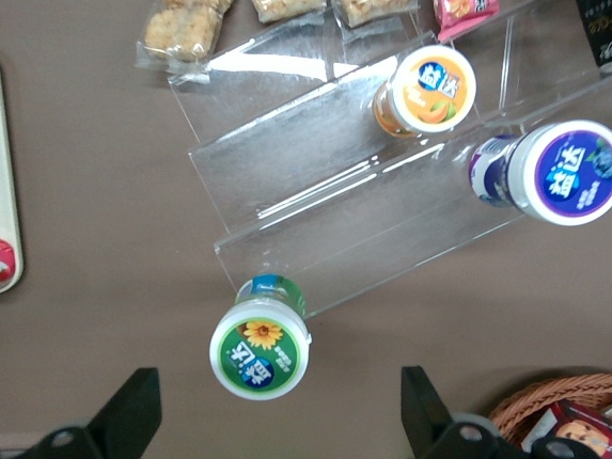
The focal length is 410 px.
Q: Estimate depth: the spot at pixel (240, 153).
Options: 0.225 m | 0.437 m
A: 0.437 m
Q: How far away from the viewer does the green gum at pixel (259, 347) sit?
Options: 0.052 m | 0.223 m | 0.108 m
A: 0.223 m
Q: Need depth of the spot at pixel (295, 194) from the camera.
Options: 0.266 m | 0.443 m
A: 0.443 m
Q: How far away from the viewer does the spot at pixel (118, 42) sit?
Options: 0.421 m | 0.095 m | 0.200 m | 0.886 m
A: 0.421 m
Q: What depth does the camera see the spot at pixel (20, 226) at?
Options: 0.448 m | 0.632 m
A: 0.448 m
